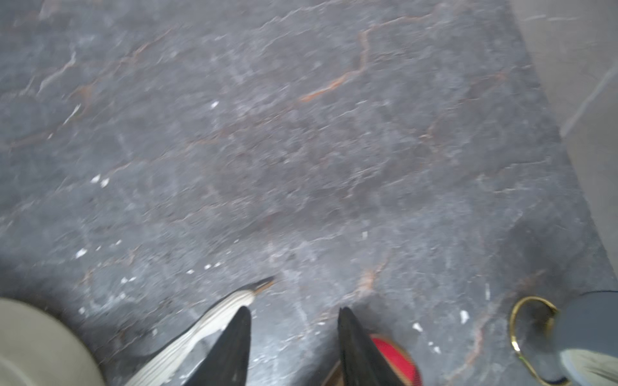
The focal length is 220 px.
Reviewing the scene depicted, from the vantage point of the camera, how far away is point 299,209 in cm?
19.2

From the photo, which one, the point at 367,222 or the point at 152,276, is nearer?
the point at 152,276

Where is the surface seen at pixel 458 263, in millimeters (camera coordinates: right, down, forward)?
(153, 62, 205)

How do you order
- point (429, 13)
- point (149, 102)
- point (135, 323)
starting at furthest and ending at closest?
point (429, 13)
point (149, 102)
point (135, 323)

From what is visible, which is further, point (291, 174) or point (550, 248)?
point (550, 248)

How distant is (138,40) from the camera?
0.20 metres

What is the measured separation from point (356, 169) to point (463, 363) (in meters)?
0.18

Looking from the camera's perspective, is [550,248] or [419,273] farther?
[550,248]

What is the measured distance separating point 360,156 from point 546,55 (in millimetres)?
290

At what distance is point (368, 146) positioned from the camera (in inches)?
8.36

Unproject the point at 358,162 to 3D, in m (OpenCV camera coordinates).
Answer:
(0.058, -0.028, 0.208)

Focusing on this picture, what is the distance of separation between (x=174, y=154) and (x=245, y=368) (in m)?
0.16

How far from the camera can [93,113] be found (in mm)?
181

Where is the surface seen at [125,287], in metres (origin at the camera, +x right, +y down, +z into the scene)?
(-0.130, 0.067, 0.163)

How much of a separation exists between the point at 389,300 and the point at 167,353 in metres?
0.18

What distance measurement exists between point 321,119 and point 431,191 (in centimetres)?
12.7

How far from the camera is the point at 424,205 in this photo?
0.21m

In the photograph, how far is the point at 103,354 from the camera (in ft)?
0.51

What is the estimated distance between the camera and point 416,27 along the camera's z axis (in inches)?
9.69

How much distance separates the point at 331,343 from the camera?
177mm

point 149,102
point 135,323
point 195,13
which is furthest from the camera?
point 195,13

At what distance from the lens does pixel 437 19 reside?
253 millimetres

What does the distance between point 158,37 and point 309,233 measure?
0.22m
